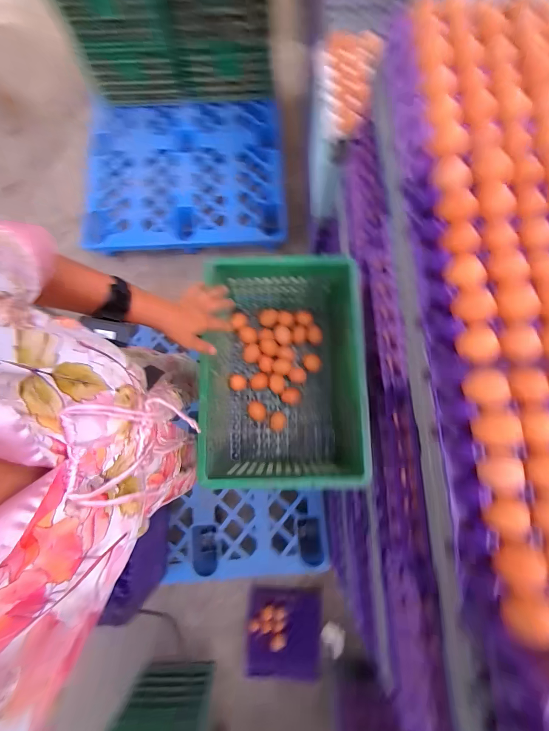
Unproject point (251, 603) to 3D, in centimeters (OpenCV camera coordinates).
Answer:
(-9.4, 98.7, 129.3)

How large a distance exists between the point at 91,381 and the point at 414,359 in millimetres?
419

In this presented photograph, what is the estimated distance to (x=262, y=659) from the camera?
121.0 centimetres

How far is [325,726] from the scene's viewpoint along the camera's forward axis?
42.46 inches

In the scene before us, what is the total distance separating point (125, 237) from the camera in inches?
60.96

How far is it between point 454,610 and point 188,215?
1.713 meters

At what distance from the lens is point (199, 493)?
1278 millimetres

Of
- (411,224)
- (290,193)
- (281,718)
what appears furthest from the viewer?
(290,193)

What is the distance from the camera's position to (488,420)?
36.5 centimetres

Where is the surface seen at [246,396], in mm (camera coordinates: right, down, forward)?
(-75, 83, 831)

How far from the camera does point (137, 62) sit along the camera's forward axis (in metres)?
1.437

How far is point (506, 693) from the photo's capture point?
33.4 centimetres

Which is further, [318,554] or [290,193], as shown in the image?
[290,193]

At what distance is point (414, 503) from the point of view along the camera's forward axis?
1.637 feet

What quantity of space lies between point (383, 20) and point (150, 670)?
2434 millimetres

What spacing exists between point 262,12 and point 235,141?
0.463 meters

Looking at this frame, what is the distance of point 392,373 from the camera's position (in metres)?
0.565

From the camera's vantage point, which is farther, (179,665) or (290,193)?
(290,193)

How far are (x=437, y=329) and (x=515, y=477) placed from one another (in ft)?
0.644

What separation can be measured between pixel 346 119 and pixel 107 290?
0.852m

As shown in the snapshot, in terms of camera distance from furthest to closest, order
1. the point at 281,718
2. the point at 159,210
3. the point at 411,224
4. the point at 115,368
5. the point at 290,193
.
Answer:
the point at 290,193
the point at 159,210
the point at 281,718
the point at 411,224
the point at 115,368

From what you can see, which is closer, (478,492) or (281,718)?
(478,492)

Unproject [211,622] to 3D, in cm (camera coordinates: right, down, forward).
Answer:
(-25.5, 104.7, 126.5)
